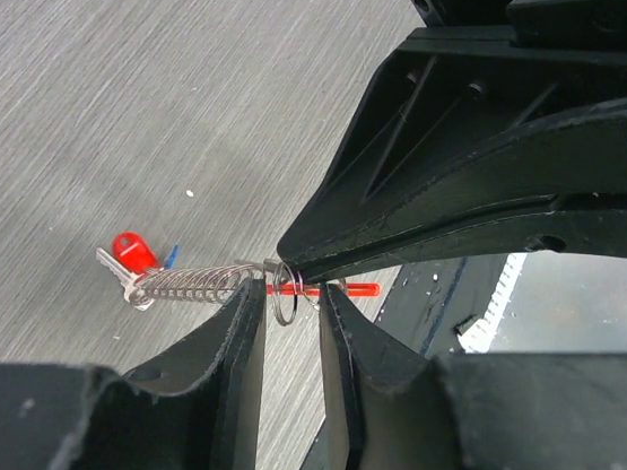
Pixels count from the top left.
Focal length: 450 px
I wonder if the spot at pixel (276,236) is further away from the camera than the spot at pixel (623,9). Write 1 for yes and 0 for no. 1
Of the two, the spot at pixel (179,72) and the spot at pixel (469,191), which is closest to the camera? The spot at pixel (469,191)
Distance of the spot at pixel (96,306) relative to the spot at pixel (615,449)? 0.315 m
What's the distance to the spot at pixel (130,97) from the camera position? 0.315 m
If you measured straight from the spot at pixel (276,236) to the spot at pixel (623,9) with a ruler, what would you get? 0.293 m
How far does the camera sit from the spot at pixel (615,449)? 0.031 m
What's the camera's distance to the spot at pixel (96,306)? 0.296 m
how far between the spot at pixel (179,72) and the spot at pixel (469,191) 0.288 m
